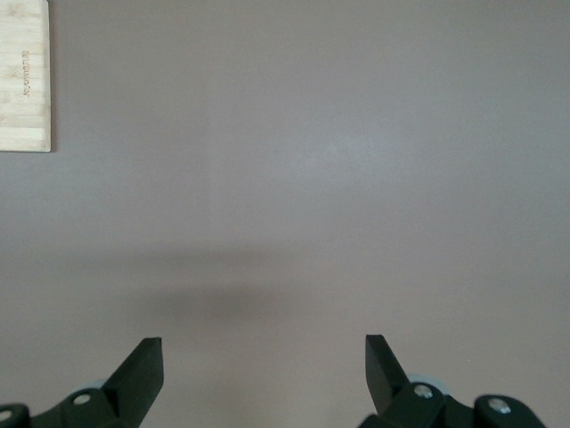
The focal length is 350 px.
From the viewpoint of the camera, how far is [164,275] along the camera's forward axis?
573 mm

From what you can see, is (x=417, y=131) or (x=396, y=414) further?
(x=417, y=131)

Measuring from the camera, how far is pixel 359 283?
0.573 metres

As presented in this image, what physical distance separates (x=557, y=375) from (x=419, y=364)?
0.236m

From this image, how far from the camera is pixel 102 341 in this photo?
1.902ft

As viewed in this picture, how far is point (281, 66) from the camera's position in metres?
0.552

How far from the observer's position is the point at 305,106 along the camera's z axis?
55.6cm

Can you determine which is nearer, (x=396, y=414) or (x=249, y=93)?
(x=396, y=414)

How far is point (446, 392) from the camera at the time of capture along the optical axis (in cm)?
58.4

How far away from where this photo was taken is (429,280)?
57.3 cm

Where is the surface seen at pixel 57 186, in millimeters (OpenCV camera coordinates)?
(-380, -47, 564)

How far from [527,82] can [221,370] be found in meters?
0.694

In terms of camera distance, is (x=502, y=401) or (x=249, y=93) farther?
(x=249, y=93)

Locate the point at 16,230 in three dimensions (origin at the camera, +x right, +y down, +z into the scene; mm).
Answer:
(-451, 25, 568)

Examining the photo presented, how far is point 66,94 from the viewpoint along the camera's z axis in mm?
555

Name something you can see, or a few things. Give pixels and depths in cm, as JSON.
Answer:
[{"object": "board", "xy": [24, 75], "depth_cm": 54.0}]

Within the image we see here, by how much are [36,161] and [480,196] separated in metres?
0.732

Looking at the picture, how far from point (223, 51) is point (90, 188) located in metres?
0.313
